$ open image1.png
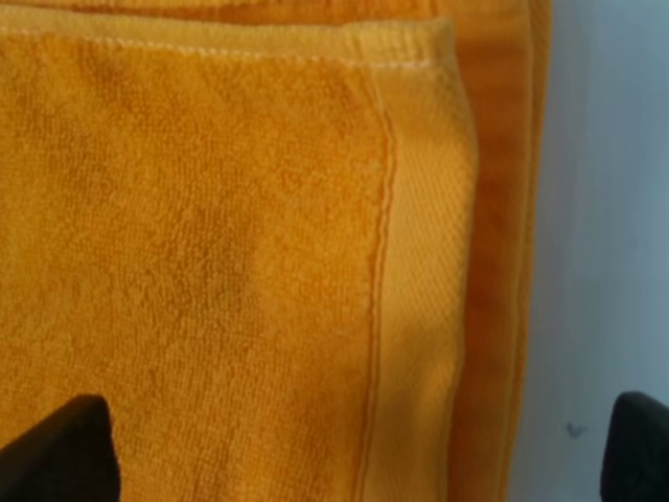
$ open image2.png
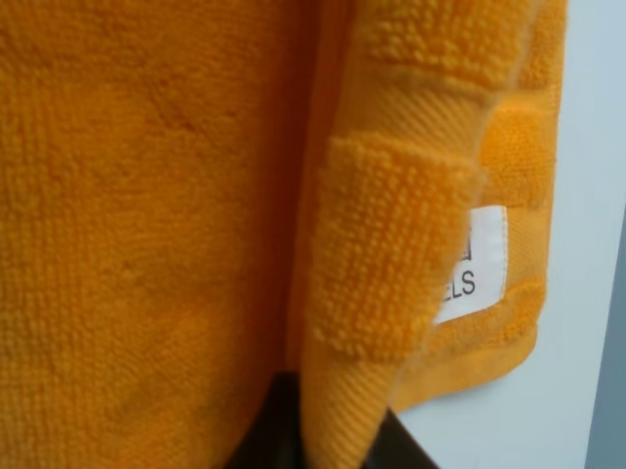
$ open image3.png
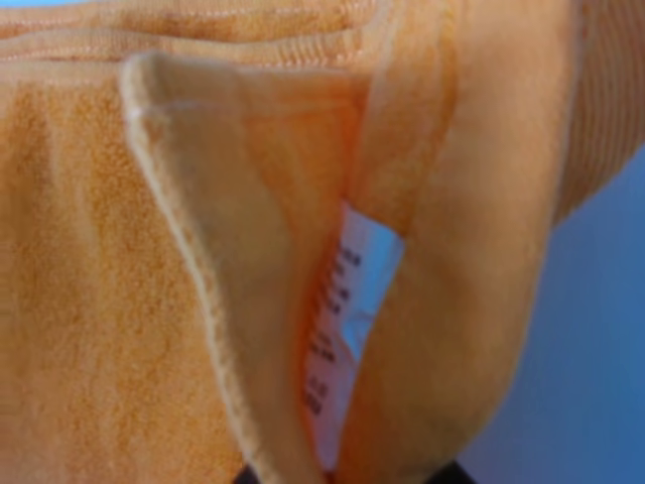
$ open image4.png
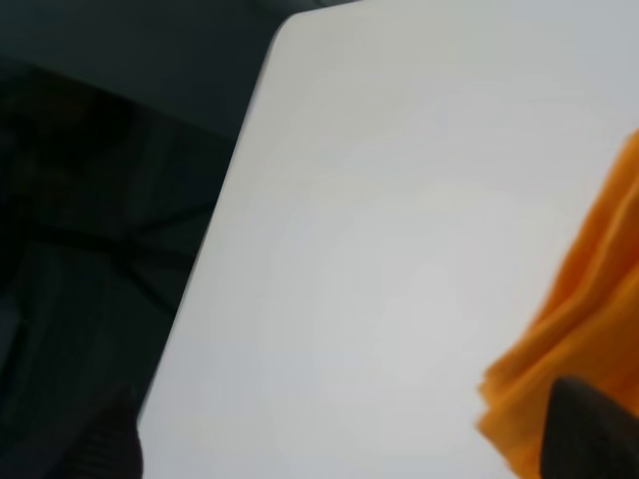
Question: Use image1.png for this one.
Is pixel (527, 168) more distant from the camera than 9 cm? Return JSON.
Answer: {"result": true}

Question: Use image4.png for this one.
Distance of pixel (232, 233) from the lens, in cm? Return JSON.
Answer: {"result_cm": 48.6}

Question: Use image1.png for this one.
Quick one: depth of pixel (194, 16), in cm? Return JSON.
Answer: {"result_cm": 14.2}

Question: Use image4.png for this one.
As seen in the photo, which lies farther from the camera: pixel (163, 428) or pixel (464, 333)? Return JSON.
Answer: {"result": "pixel (163, 428)"}

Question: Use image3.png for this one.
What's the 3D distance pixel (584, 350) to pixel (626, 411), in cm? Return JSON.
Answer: {"result_cm": 1.3}

